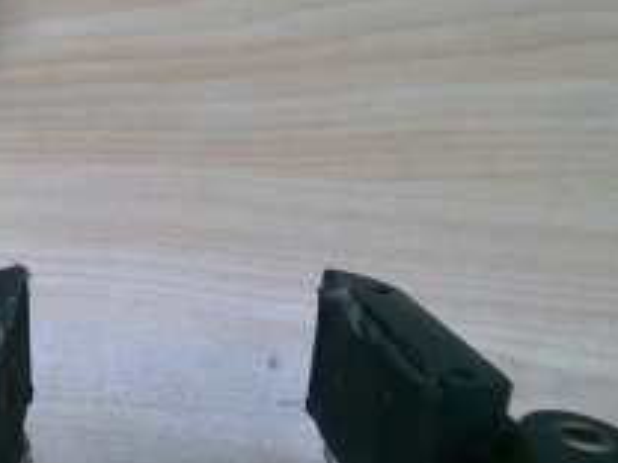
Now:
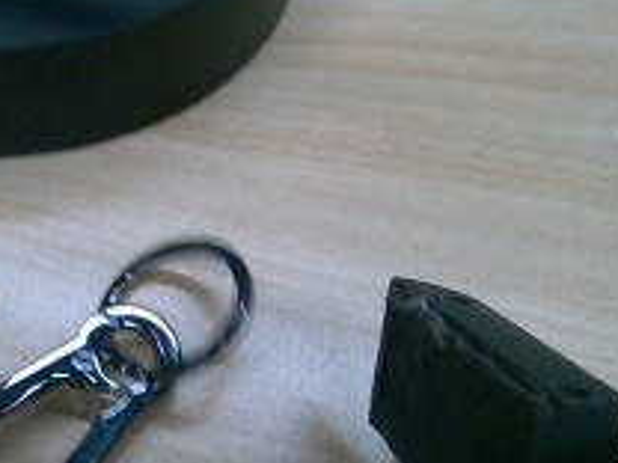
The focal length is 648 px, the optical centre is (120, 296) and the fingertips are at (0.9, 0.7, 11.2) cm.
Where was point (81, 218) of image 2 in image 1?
out of view
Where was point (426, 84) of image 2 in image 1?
[74, 89]
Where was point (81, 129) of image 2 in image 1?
out of view
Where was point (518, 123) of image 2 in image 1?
[144, 109]
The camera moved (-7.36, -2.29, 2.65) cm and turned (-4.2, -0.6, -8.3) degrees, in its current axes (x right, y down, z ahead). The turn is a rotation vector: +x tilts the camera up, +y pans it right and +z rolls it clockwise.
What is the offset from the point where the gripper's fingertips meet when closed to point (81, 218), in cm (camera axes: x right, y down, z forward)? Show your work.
In image 1: out of view, so can't triangulate
Depth by eye: about 13.5 cm
Right of the camera = (x - centre x) * depth / focal length = (81 - 120) * 13.5 / 648 = -0.8 cm
Down from the camera = (y - centre y) * depth / focal length = (218 - 296) * 13.5 / 648 = -1.6 cm
From the fingertips = (right, down, depth) - fingertips = (-0.8, -1.6, 13.5) - (0.9, 0.7, 11.2) = (-1.7, -2.3, 2.3) cm
Would the fingertips close on that exact spot? no
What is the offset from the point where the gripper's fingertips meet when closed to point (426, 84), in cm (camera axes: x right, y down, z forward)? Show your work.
In image 1: (74, 89)
Lens distortion: small
Corrected for the turn = (74, 89) rotated by (4.2, 0.6, 8.3) degrees = (114, 31)
Shift in x = 114 - 426 = -312 px
Pixels from centre = 114 - 120 = -6 px
Depth = (focal length * move right - pixels from centre * move ahead) / shift = (648 * (-7.36) - (-6) * 2.65) / (-312) = (-4769.28 - (-15.9)) / (-312) = -4753.38 / (-312) = 15.2 cm
Right of the camera = (x - centre x) * depth / focal length = (426 - 120) * 15.2 / 648 = 7.2 cm
Down from the camera = (y - centre y) * depth / focal length = (84 - 296) * 15.2 / 648 = -5.0 cm
From the fingertips = (right, down, depth) - fingertips = (7.2, -5.0, 15.2) - (0.9, 0.7, 11.2) = (6.3, -5.7, 4.0) cm
Would the fingertips close on that exact spot? no
